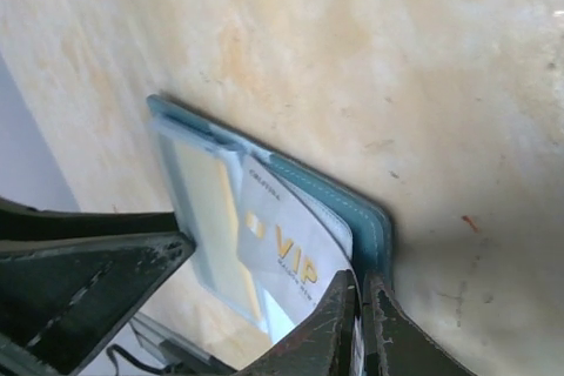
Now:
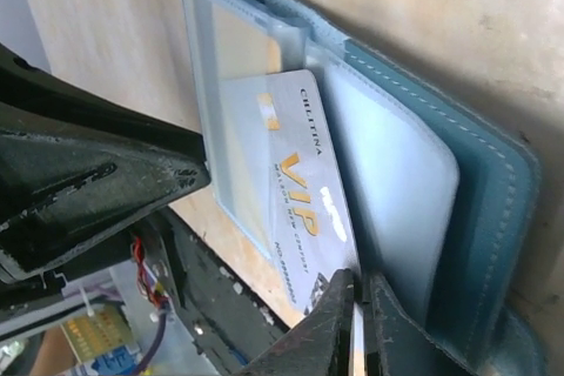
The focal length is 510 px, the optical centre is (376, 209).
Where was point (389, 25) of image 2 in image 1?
[301, 139]
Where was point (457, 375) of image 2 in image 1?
on the gripper
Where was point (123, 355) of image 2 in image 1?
out of view
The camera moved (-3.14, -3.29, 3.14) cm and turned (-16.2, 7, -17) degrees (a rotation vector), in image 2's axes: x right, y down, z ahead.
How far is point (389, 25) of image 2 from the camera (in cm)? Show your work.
In image 1: (301, 139)
Lens distortion: small
Corrected for the turn = (301, 139) rotated by (16.2, -7, 17) degrees = (276, -52)
Parallax in x = 276 - 389 = -113 px
Pixels from centre = 276 - 376 = -100 px
Depth = (focal length · move right - pixels from centre · move ahead) / parallax = (510 · (-3.14) - (-100) · 3.14) / (-113) = (-1601.4 - (-314)) / (-113) = -1287.4 / (-113) = 11.4 cm
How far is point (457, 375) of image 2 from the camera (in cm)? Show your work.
In image 1: it moves with the camera, so can't triangulate
Estimated depth ≈ 7.7 cm
